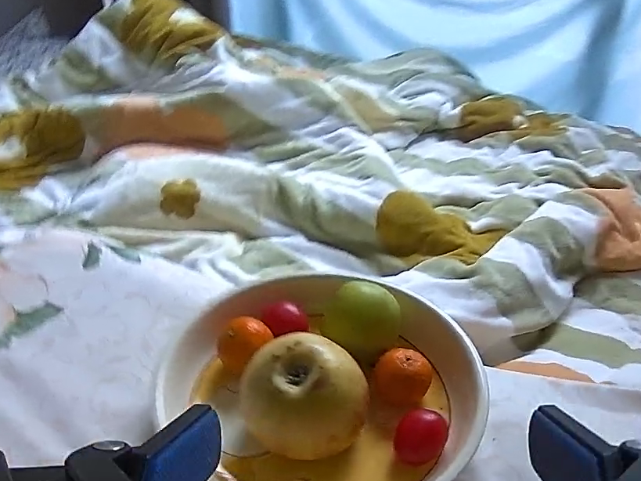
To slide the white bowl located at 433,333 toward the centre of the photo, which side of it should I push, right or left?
right

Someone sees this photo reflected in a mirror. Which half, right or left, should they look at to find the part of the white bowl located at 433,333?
left

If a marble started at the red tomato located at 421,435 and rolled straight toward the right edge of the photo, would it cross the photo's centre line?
no

